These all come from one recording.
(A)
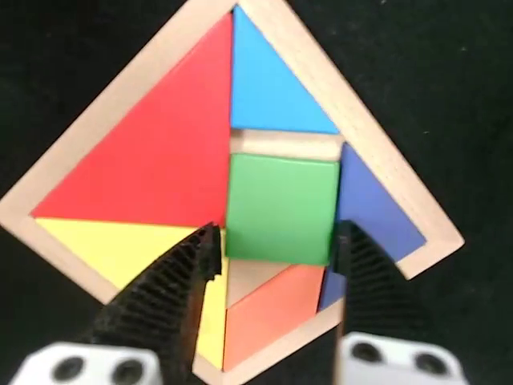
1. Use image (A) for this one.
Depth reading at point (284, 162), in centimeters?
Roughly 12.3cm
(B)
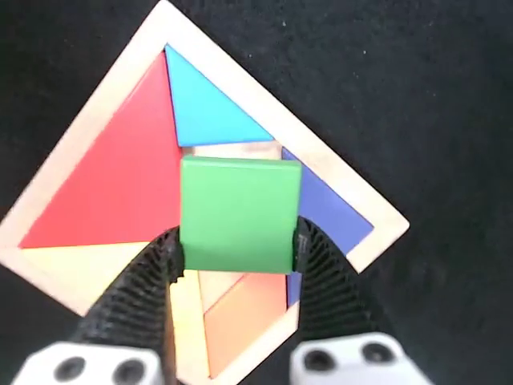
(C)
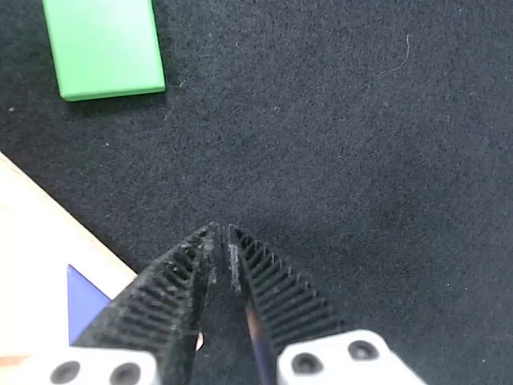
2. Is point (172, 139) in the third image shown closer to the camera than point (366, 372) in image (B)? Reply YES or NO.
NO
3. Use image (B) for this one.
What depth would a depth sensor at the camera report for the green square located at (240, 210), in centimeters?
Roughly 12.1cm
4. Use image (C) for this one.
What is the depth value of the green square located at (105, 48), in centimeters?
Roughly 12.7cm
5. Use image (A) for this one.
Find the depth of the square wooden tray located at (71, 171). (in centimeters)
Roughly 12.6cm
